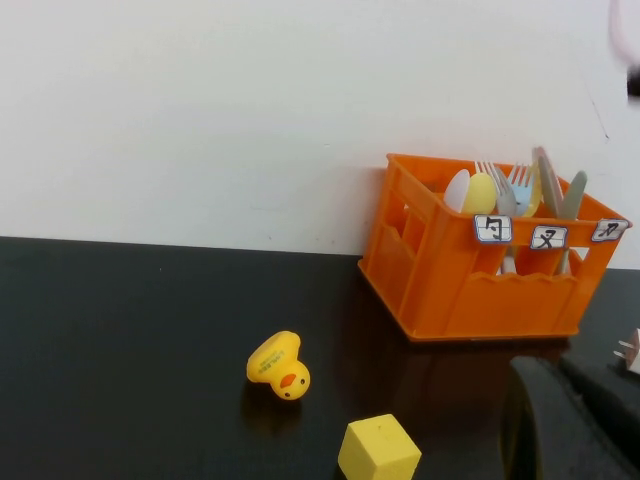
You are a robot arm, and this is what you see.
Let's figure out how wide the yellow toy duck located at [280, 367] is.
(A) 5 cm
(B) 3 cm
(A) 5 cm
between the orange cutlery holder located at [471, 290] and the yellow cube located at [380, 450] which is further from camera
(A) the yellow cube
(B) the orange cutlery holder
(B) the orange cutlery holder
